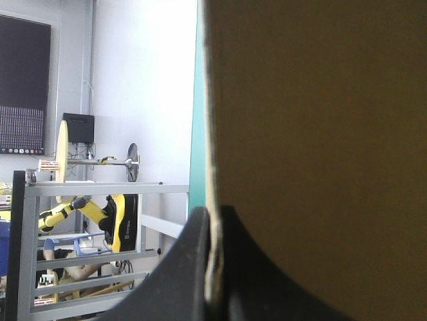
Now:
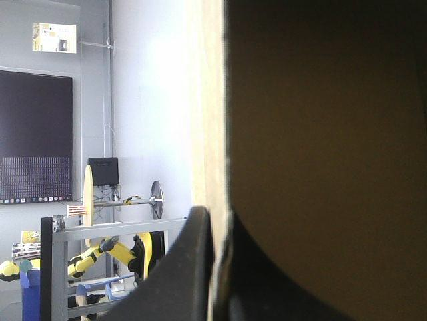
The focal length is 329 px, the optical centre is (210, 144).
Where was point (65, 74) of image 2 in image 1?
[42, 21]
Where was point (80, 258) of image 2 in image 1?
[50, 213]
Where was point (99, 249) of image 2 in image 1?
[70, 206]
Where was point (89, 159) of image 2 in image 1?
[64, 114]
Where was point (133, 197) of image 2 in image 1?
[109, 158]
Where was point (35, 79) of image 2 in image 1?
[10, 23]
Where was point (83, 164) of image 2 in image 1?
[57, 119]
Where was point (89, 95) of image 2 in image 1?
[68, 46]
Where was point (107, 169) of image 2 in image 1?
[82, 126]
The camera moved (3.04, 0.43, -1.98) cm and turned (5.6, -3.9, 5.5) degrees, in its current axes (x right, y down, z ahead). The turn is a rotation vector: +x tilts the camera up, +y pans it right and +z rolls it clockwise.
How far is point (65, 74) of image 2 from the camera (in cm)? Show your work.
Match in image 1: (42, 21)
Lens distortion: small
With the camera's turn undone = (42, 21) rotated by (-5.6, 3.9, -5.5) degrees = (65, 74)
Parallax in x = 65 - 65 = 0 px, too small to triangulate
Depth: about 568.3 cm
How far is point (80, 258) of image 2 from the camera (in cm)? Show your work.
Match in image 1: (50, 213)
Lens distortion: small
With the camera's turn undone = (50, 213) rotated by (-5.6, 3.9, -5.5) degrees = (82, 259)
Parallax in x = 82 - 80 = 2 px, too small to triangulate
Depth: about 434.3 cm
